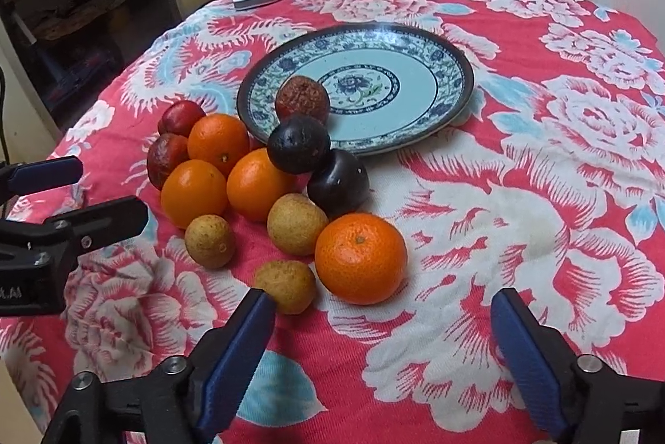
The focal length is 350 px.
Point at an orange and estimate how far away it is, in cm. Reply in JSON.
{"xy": [359, 255], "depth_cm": 11.7}
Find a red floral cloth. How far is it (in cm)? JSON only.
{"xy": [382, 434], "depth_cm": 10.3}
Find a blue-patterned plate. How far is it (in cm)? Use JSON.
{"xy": [398, 82], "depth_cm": 21.9}
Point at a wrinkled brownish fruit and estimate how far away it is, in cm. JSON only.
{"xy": [302, 95], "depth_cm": 17.5}
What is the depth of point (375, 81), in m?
0.221
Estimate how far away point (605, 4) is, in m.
0.334
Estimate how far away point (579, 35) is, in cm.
28.0
